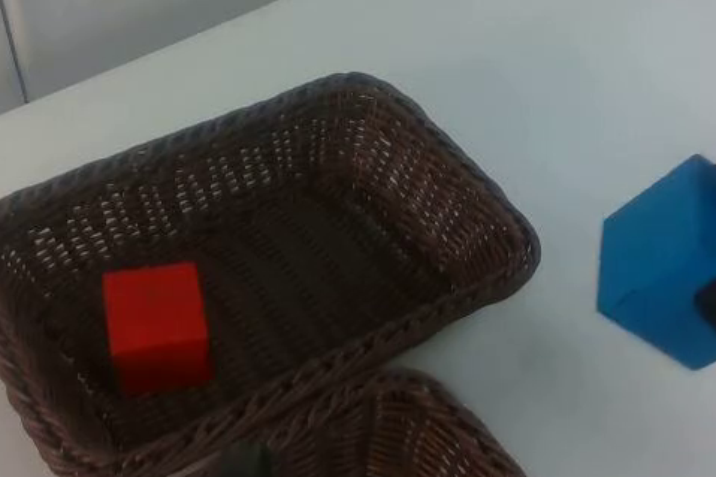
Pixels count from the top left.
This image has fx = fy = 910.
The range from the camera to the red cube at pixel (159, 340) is 46.4 centimeters.
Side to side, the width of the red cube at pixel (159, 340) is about 5.0 centimeters.
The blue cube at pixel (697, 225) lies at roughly 32.0 centimeters from the camera.
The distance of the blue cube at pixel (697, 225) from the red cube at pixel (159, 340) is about 25.9 centimeters.
